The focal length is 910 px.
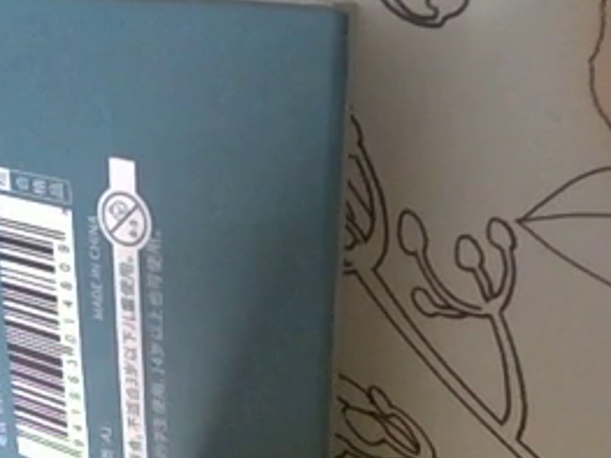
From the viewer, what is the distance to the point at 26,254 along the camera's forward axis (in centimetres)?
8.8

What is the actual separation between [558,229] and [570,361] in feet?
0.037

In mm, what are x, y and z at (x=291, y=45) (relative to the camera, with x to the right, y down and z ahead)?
(-1, -14, 70)

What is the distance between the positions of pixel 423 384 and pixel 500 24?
3.3 centimetres

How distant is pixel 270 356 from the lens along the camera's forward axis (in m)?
0.079

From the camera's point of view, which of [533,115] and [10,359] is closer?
[533,115]

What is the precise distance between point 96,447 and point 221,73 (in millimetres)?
42

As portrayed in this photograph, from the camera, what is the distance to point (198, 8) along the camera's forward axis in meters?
0.073

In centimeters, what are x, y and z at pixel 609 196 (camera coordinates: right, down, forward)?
(2.3, -0.2, 7.1)

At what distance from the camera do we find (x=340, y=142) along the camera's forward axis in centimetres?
7.2

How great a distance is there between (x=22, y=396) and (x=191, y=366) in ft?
0.076

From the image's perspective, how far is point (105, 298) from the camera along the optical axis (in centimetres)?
8.5

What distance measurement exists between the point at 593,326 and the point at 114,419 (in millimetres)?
46

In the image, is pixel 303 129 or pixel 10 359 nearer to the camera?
pixel 303 129

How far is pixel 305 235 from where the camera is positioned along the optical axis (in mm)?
75

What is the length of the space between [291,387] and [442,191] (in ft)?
0.070

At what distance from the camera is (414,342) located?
0.273 feet

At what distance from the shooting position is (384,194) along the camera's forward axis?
8.0cm

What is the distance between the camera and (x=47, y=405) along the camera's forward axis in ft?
0.305

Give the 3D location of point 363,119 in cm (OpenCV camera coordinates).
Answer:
(0.5, -0.9, 7.9)
